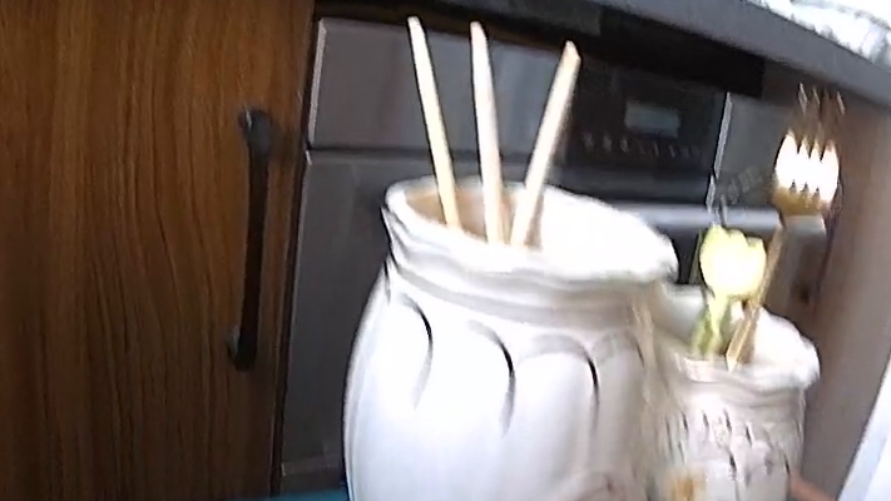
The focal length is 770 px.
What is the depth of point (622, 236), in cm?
22.9
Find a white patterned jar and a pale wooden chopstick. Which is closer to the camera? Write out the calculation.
White patterned jar: at (499, 367), depth ≈ 19.5 cm
Pale wooden chopstick: at (569, 56), depth ≈ 24.7 cm
Depths: 19.5 < 24.7
Answer: white patterned jar
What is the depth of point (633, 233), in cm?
22.6
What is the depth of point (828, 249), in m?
0.794
